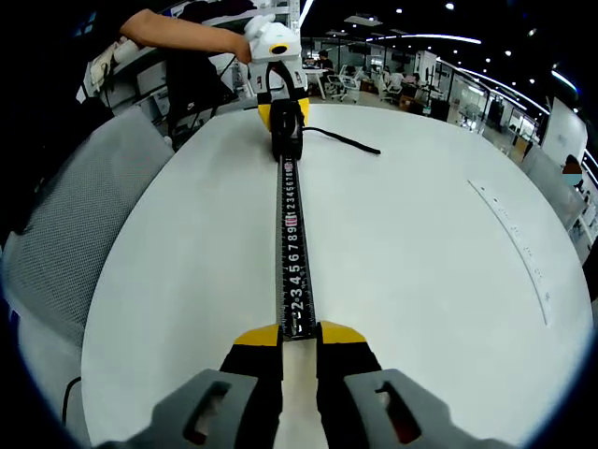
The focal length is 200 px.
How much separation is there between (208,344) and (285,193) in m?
0.162

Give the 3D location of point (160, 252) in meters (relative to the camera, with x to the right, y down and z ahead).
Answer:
(-0.155, 0.023, 0.175)

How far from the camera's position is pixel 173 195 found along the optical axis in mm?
240

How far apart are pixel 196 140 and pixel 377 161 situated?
394 millimetres

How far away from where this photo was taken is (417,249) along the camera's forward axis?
6.78 inches

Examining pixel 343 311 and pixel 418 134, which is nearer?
pixel 343 311

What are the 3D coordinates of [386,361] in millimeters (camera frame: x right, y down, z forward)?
(60, 93, 109)

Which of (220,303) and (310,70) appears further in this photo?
(310,70)

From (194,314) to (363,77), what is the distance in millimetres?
5961

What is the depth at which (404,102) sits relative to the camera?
10.713 feet

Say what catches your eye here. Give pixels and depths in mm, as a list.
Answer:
- blade [291,243]: 164 mm

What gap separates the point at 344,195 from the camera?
0.742 ft

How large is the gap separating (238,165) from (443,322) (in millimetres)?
322

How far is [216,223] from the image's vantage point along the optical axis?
0.200 m

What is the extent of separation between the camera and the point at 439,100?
296.7 cm

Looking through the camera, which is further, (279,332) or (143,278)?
(143,278)

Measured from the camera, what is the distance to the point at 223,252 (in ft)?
0.575

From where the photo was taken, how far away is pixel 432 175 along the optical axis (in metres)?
0.264
